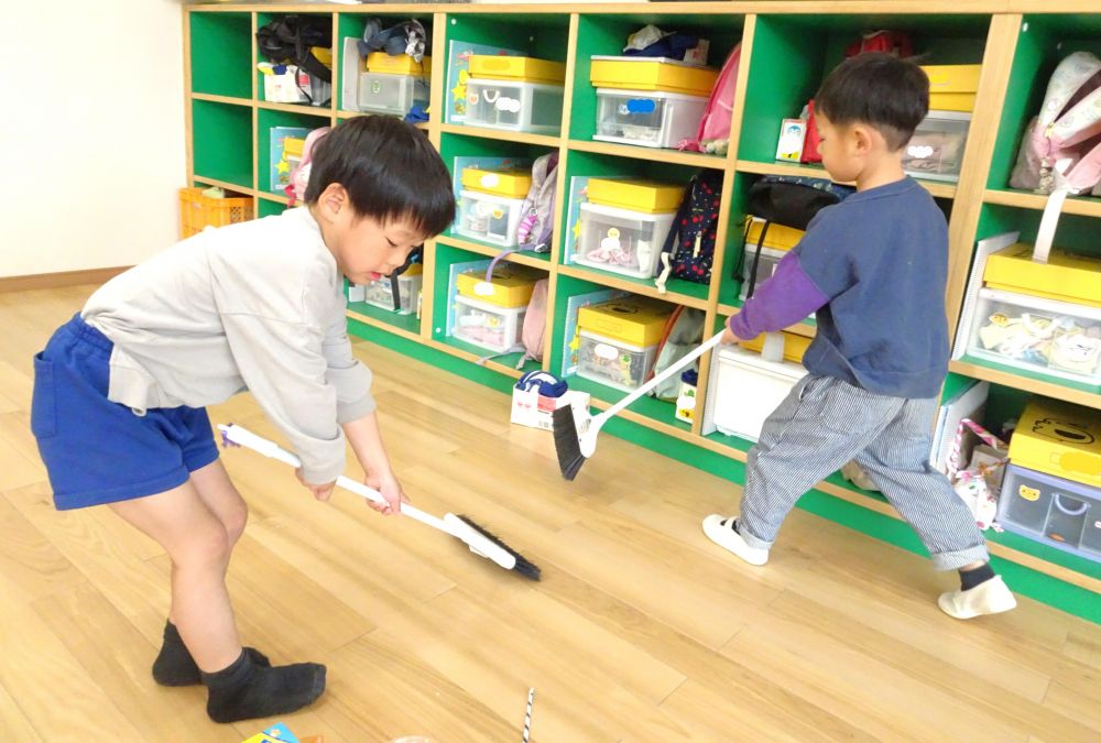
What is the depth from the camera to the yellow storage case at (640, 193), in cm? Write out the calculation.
Edge pixels: (585, 190), (681, 201)
True size across the view ~ 26.4 cm
Size in pixels = sqrt((681 - 585)**2 + (201 - 190)**2) = 97 px
Focal length ~ 850 px
Distance from the camera = focal length * true size / size in pixels = 850 * 26.4 / 97 = 231.3 cm
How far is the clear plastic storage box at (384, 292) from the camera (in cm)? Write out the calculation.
Edge pixels: (363, 293), (419, 293)
True size across the view ~ 20.5 cm
Size in pixels = 419 - 363 = 56 px
Distance from the camera = focal length * true size / size in pixels = 850 * 20.5 / 56 = 311.2 cm
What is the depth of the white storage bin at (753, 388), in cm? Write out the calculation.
Edge pixels: (711, 358), (804, 374)
True size across the view ~ 23.3 cm
Size in pixels = sqrt((804 - 711)**2 + (374 - 358)**2) = 94 px
Distance from the camera = focal length * true size / size in pixels = 850 * 23.3 / 94 = 210.7 cm
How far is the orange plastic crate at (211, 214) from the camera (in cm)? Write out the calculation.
Edge pixels: (178, 212), (254, 212)
True size across the view ~ 32.2 cm
Size in pixels = 254 - 178 = 76 px
Distance from the camera = focal length * true size / size in pixels = 850 * 32.2 / 76 = 360.1 cm
